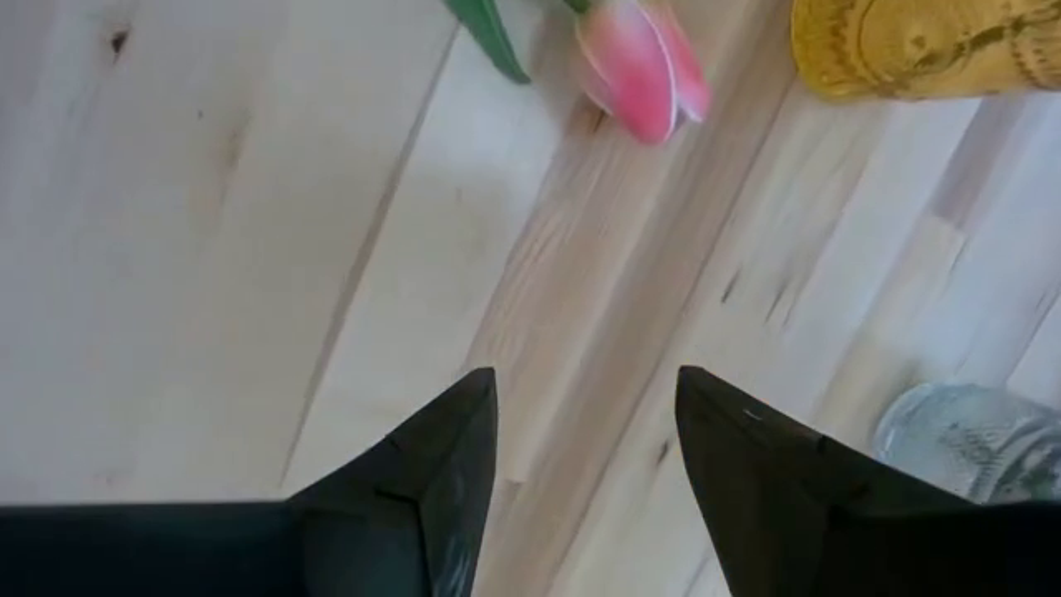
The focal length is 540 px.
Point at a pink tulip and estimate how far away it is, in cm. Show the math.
Location: (639, 72)
Edge pixels: (588, 94), (689, 43)
Span in pixels = √((689 - 588)² + (94 - 43)²) = 113 px
Physical span ≈ 3.1 cm
Depth = focal length × physical span / span in pixels = 540 × 3.1 / 113 = 14.8 cm
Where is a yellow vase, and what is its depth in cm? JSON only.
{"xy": [879, 48], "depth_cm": 17.0}
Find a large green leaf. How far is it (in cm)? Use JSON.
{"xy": [491, 35], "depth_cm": 16.2}
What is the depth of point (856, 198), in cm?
22.9
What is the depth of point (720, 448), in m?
0.084
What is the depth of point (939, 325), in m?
0.273
